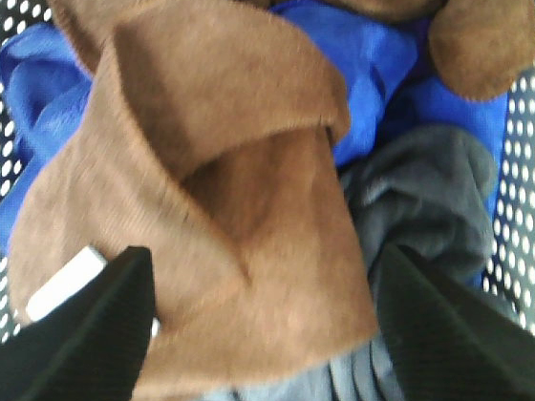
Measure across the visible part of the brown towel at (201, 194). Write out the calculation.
Real size ≈ 12.3 cm
Opposite edges: (18, 218), (335, 177)
Size in pixels = sqrt((335 - 18)^2 + (218 - 177)^2) = 320 px
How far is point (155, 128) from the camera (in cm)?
16.2
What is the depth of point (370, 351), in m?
0.207
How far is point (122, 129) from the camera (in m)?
0.140
